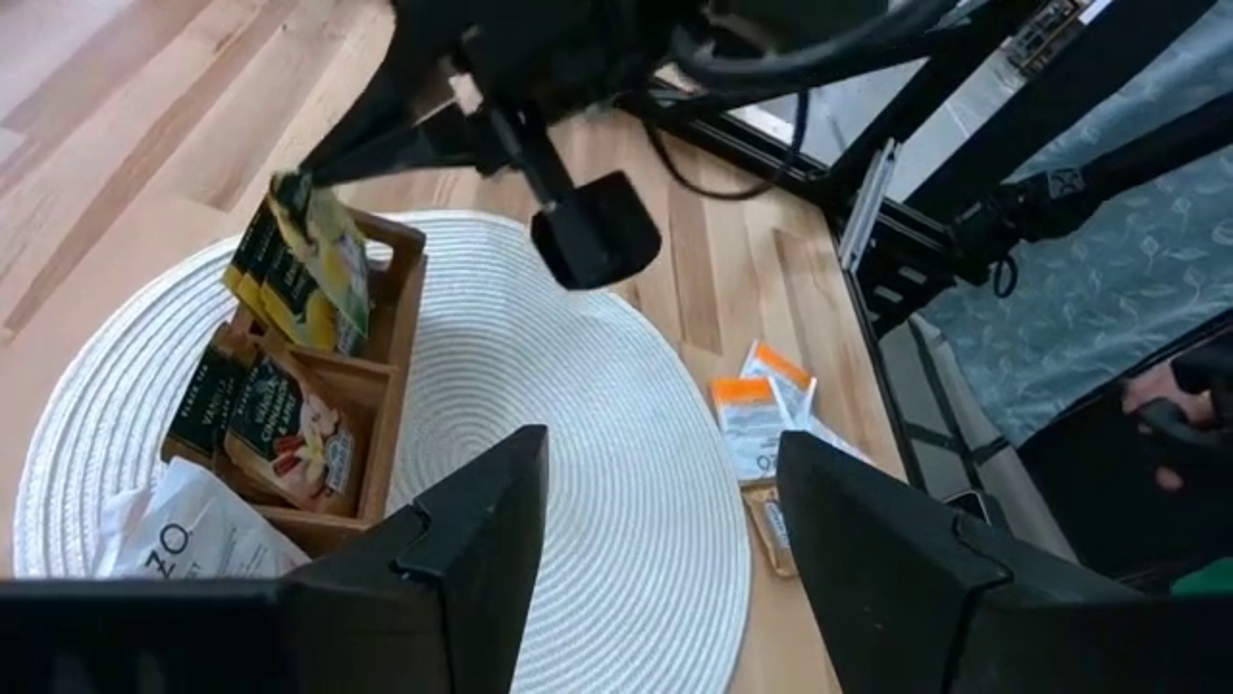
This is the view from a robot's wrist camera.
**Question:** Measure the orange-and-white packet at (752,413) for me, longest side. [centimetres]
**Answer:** 7.9 centimetres

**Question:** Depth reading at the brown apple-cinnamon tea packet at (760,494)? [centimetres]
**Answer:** 43.4 centimetres

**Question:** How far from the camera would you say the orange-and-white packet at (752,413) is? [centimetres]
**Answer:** 47.1 centimetres

